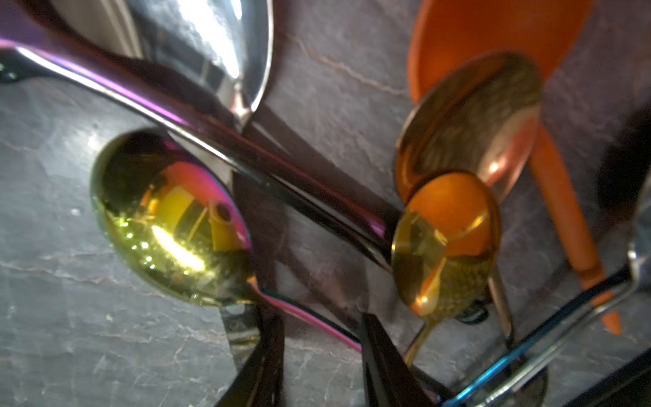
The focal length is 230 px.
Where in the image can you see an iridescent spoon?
(168, 226)

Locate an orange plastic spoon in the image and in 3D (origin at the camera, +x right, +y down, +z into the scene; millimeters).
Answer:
[494, 34], at (44, -40, 59)

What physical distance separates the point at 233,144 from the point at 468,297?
0.281ft

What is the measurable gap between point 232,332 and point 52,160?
0.07 meters

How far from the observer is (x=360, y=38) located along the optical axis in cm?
6.0

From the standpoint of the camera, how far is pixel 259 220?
78 millimetres

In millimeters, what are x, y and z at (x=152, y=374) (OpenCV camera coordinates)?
(-76, 73, 102)

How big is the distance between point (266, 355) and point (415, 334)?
0.07 m

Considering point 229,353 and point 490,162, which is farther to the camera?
point 229,353

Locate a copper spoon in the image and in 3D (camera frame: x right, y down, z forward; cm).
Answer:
[475,122], at (4.2, -1.9, 6.2)

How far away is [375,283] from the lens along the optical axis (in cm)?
9.2

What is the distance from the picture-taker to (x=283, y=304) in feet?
0.28

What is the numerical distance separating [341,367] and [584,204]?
119 mm

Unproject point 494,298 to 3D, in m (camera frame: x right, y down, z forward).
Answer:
(0.073, 0.039, 0.096)

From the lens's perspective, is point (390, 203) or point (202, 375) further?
point (202, 375)

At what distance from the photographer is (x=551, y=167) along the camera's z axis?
0.07 metres

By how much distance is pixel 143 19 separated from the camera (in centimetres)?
5.5

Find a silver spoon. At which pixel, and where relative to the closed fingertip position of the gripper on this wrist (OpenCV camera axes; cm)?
(211,46), offset (-2.9, -8.7, -3.7)

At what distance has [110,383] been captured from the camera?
10.2 cm

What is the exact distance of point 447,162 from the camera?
6.6 cm

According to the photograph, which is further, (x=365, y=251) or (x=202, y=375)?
(x=202, y=375)

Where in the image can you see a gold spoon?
(443, 246)
